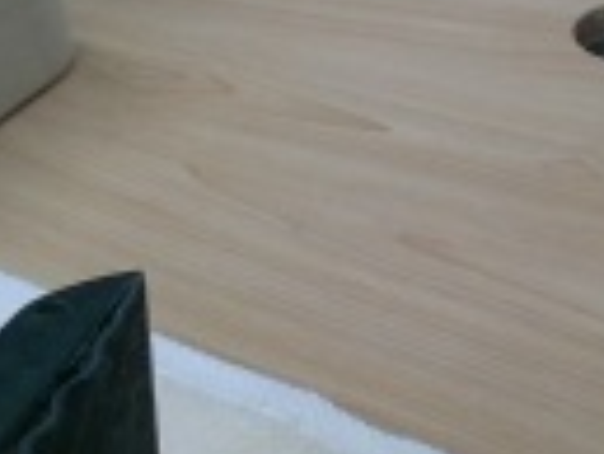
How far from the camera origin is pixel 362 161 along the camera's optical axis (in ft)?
1.215

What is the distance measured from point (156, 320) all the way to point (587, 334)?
0.132 meters

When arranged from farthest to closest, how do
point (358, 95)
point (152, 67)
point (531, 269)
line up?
1. point (152, 67)
2. point (358, 95)
3. point (531, 269)

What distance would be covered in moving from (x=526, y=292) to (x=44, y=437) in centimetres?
24.8

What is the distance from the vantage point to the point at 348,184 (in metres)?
0.360

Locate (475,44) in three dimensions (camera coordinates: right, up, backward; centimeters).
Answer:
(7.3, 7.6, -42.3)

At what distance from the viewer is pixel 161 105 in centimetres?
41.7

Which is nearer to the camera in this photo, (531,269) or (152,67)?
(531,269)

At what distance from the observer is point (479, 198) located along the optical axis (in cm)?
34.6

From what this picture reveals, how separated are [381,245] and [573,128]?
0.092 m

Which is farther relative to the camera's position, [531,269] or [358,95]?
[358,95]

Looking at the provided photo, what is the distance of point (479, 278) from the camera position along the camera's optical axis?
315mm

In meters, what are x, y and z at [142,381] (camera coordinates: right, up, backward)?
(-0.014, -0.014, -0.096)

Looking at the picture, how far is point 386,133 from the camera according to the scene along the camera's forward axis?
0.382 m

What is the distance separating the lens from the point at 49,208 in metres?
0.374

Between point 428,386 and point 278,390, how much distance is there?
2.36 inches

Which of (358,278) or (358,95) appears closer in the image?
(358,278)

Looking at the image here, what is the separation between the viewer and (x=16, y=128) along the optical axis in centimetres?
41.7

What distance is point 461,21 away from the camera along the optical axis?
0.438 meters

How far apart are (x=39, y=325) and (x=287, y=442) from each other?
142 mm

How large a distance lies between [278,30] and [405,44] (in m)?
0.059

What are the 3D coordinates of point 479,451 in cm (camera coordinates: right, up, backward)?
(4.8, -6.0, -26.5)

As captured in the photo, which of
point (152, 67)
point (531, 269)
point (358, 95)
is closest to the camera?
point (531, 269)
